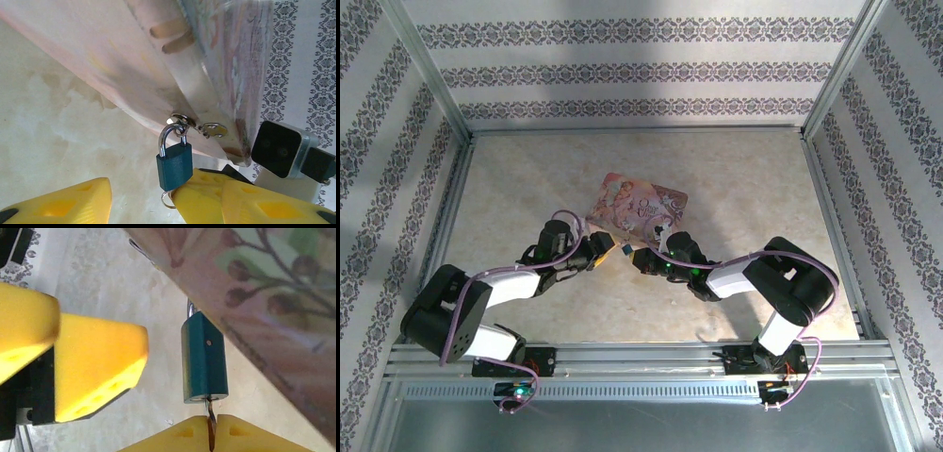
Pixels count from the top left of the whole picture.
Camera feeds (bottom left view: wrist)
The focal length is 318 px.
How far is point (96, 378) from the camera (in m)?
0.15
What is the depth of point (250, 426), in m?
0.08
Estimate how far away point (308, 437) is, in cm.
12.3
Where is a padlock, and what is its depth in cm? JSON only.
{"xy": [205, 358], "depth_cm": 8.7}
